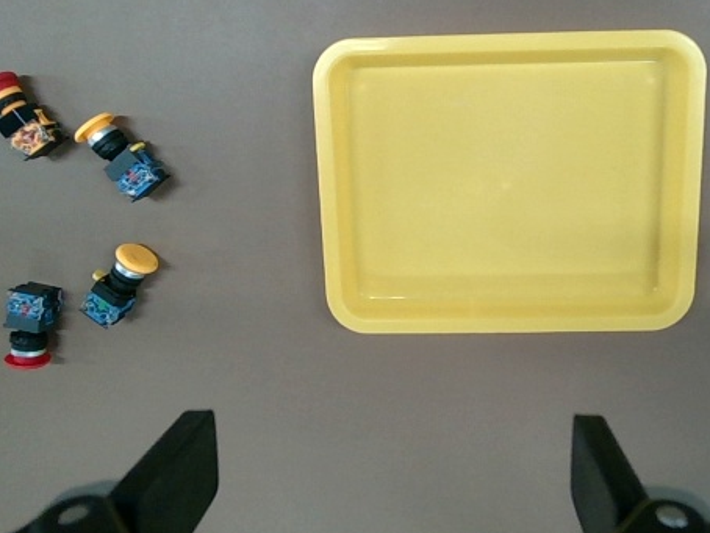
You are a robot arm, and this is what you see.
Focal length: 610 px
(1) depth from camera for the yellow tray
Round it.
Solution: 0.56 m
(2) Can you estimate how wide the yellow tray actually is? Round it.
Solution: 0.33 m
(3) From where this photo was taken, how far away is the yellow mushroom-cap button near (133, 257)? Round it.
Solution: 0.56 m
